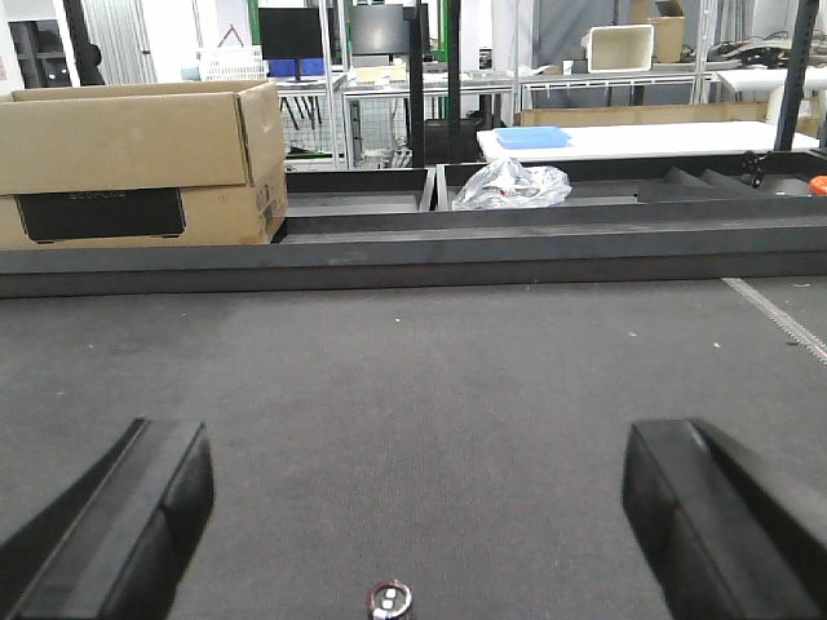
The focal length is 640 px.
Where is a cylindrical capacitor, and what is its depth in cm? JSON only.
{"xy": [389, 599], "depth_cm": 45.4}
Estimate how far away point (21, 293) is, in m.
1.01
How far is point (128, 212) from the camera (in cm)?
98.1
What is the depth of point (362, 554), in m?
0.50
